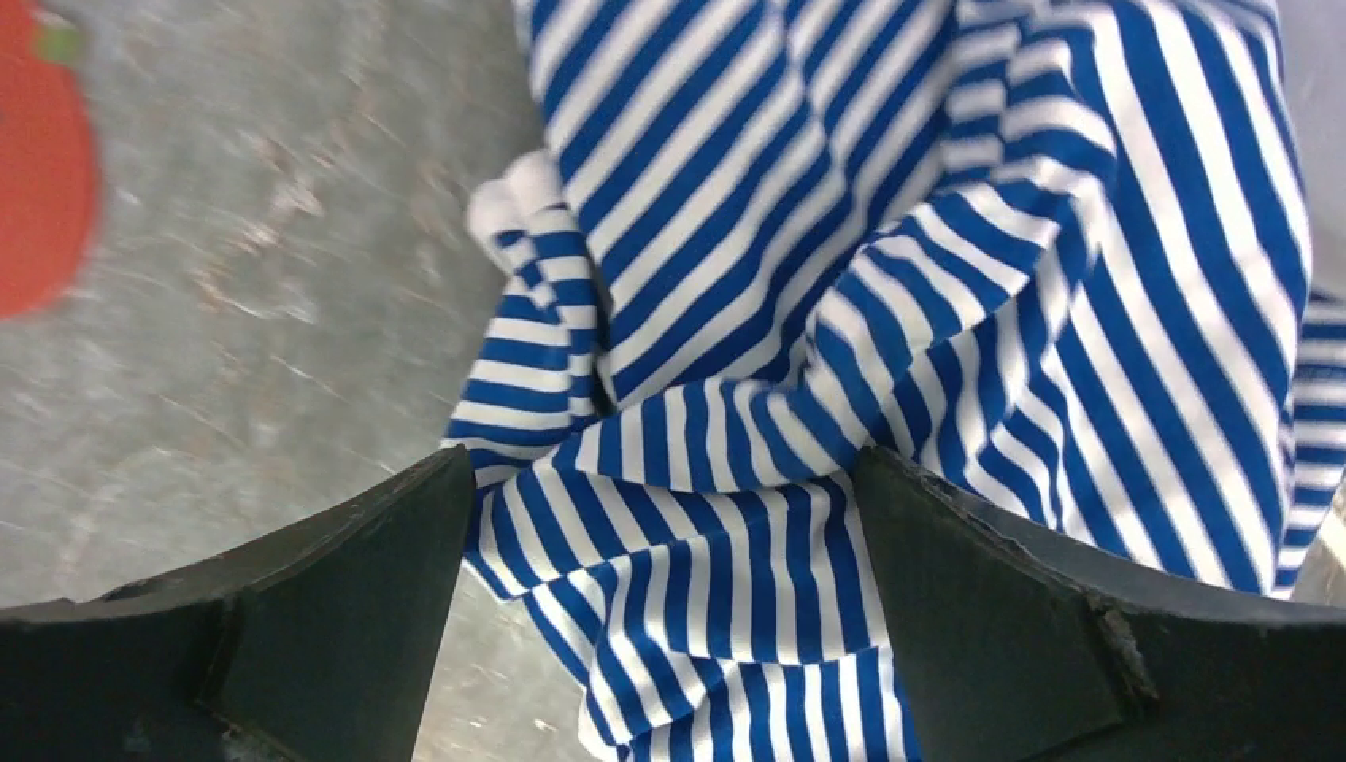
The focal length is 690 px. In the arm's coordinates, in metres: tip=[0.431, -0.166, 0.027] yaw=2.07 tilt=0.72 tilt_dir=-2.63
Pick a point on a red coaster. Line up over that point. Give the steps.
Red coaster: at (48, 173)
Going straight down, the gripper lands at: (662, 460)
Offset right in the picture ≈ -0.140 m
Offset up in the picture ≈ 0.063 m
Picture right, in the arm's axes = (cos(yaw), sin(yaw)) = (cos(2.07), sin(2.07)) = (-0.479, 0.878)
Picture up, in the arm's axes = (-sin(yaw), cos(yaw)) = (-0.878, -0.479)
Move = offset right × picture right + offset up × picture up = -0.140 × (-0.479, 0.878) + 0.063 × (-0.878, -0.479) = (0.012, -0.153) m
New position = tip + move = (0.431, -0.166) + (0.012, -0.153) = (0.443, -0.319) m
Length of the move = √(0.012² + (-0.153)²) = 0.153 m
Lined up already (within 0.02 m)? 0.153 ≥ 0.02, so no
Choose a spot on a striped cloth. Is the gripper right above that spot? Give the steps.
Striped cloth: at (908, 226)
Going straight down, the gripper lands at: (662, 460)
Offset right in the picture ≈ 0.046 m
Offset up in the picture ≈ 0.049 m
Picture right, in the arm's axes = (cos(yaw), sin(yaw)) = (cos(2.07), sin(2.07)) = (-0.479, 0.878)
Picture up, in the arm's axes = (-sin(yaw), cos(yaw)) = (-0.878, -0.479)
Move = offset right × picture right + offset up × picture up = 0.046 × (-0.479, 0.878) + 0.049 × (-0.878, -0.479) = (-0.065, 0.017) m
New position = tip + move = (0.431, -0.166) + (-0.065, 0.017) = (0.366, -0.149) m
Length of the move = √((-0.065)² + 0.017²) = 0.067 m
Lined up (within 0.02 m)? 0.067 ≥ 0.02, so no
